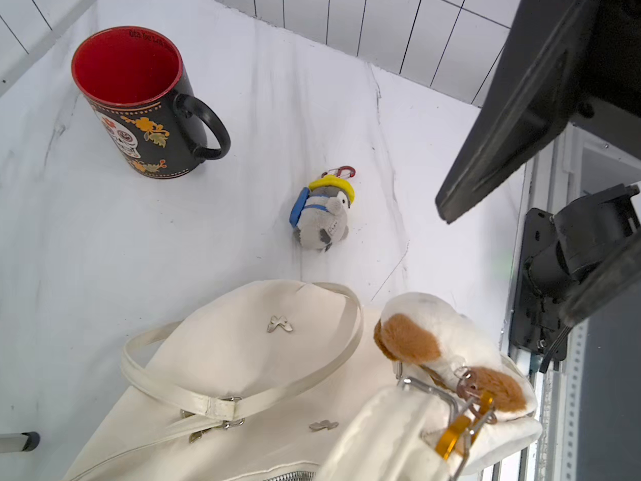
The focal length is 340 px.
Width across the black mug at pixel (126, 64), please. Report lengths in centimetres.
Something like 9.6 centimetres.

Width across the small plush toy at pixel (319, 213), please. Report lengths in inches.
That'd be about 2.4 inches.

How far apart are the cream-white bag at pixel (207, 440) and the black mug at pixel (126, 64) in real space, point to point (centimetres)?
approx 36.9 centimetres

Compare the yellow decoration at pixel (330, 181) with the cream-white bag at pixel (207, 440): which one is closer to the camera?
The cream-white bag is closer.

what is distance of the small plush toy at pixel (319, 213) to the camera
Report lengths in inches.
Looks like 15.0 inches.

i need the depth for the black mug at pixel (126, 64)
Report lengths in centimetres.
I'd estimate 36.6 centimetres.

